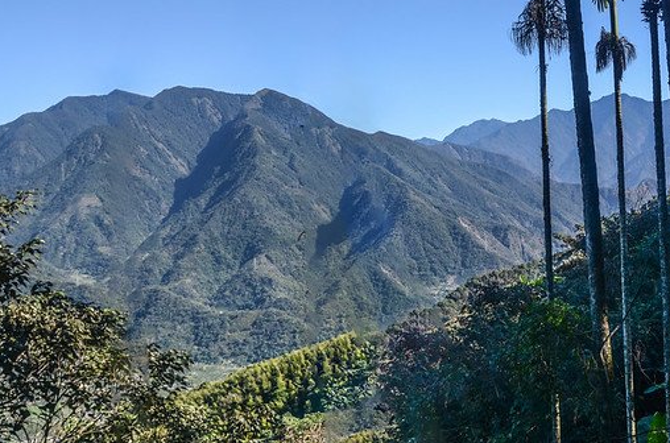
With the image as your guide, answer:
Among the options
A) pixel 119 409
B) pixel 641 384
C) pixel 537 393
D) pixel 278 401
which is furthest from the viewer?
pixel 278 401

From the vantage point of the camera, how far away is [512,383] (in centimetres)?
747

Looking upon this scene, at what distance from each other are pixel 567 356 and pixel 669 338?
108 cm

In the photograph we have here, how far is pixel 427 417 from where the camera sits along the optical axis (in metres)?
9.97

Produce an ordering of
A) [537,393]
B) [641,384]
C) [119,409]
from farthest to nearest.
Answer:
1. [641,384]
2. [119,409]
3. [537,393]

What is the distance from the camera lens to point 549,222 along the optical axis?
1201 centimetres

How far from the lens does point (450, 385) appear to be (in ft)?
34.4

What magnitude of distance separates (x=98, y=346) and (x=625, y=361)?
23.4 feet

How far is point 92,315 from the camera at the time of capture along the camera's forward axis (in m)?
8.61

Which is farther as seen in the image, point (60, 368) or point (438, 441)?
point (438, 441)

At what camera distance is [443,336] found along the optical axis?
14.2 meters

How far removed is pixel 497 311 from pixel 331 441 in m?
16.3

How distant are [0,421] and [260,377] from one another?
25.4 meters

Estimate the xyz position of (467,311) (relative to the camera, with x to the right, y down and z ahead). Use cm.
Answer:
(344, 234, 1567)

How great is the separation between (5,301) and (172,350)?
255 cm

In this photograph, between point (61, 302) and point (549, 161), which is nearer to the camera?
point (61, 302)

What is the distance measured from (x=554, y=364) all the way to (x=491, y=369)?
281 centimetres

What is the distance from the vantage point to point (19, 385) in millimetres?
7581

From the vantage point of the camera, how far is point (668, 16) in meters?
5.60

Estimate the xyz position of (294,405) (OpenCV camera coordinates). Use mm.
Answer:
(-2100, 9841, 32795)

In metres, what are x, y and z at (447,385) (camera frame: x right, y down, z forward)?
(1.97, 2.85, 10.50)

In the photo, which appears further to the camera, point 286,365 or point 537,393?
point 286,365

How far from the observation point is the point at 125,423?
840cm
